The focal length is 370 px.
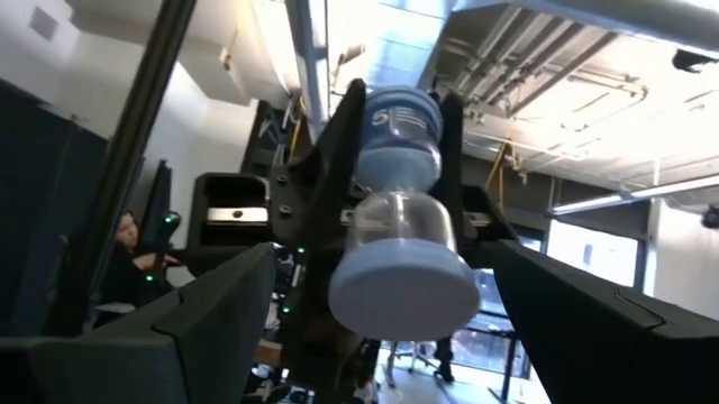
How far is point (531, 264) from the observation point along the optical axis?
8.7 cm

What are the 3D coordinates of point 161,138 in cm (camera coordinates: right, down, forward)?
(-191.3, -57.7, 352.4)

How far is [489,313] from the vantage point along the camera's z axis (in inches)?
164.18

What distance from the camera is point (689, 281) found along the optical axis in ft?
13.264

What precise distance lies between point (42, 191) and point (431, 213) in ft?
11.237

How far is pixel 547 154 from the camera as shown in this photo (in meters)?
3.961

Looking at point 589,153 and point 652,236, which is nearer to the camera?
point 589,153

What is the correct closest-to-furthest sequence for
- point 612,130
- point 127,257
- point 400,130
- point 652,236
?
point 400,130 → point 127,257 → point 612,130 → point 652,236

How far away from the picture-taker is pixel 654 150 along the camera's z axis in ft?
11.185

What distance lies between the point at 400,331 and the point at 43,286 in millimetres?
3554

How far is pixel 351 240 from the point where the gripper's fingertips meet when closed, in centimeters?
1.5

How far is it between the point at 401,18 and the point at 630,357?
8.369 feet

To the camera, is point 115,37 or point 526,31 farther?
point 115,37

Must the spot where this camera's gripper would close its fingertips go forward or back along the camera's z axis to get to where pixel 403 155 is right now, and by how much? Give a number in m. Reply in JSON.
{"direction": "forward", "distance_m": 0.035}

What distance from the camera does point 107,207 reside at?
0.497m

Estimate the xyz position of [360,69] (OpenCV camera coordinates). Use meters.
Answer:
(0.022, -1.054, 2.973)

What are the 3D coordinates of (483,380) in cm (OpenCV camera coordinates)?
(138.6, 201.4, 396.0)

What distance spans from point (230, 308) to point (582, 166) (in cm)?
467.0

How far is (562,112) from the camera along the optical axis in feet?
10.777

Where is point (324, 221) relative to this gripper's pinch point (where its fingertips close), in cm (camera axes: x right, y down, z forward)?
(-2.6, -0.8, 5.5)

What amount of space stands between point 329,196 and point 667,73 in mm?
3459

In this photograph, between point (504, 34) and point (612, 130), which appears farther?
point (612, 130)

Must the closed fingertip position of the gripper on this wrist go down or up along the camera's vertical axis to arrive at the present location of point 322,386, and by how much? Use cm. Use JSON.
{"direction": "down", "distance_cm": 11.2}

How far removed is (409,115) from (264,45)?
3414 millimetres

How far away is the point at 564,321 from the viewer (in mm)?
76

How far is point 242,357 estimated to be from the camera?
0.083 m

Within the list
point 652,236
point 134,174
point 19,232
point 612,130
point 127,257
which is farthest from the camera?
point 652,236
